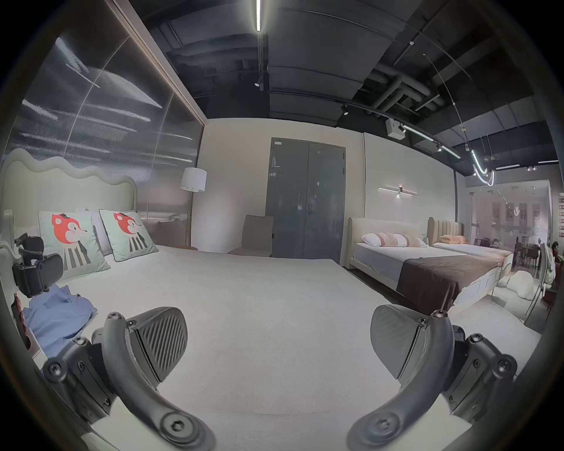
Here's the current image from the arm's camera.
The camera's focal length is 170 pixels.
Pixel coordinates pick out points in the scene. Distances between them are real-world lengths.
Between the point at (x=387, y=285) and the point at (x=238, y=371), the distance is 1.988 m.
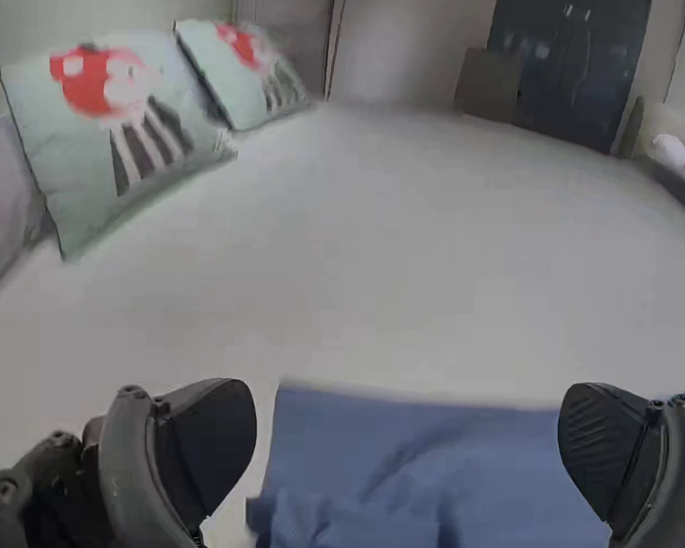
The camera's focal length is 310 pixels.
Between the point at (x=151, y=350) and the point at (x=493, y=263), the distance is 0.425 m.
